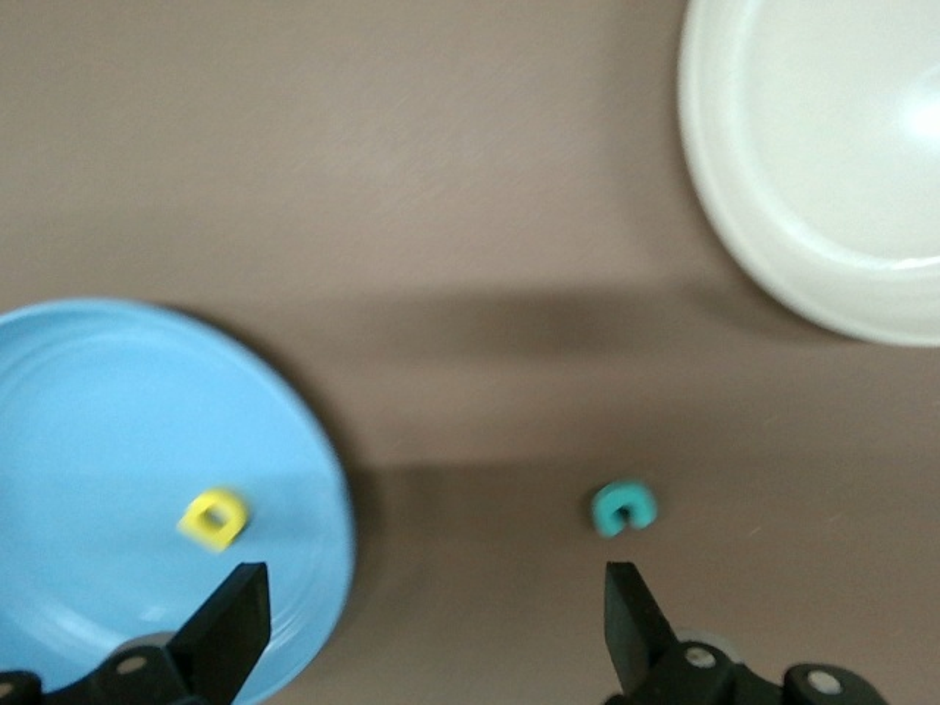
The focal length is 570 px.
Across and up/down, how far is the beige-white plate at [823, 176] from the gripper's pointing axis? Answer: It's 14.3 cm to the right and 12.7 cm up.
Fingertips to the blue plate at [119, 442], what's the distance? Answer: That's about 17.5 cm.
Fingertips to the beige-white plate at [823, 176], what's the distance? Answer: That's about 20.1 cm.
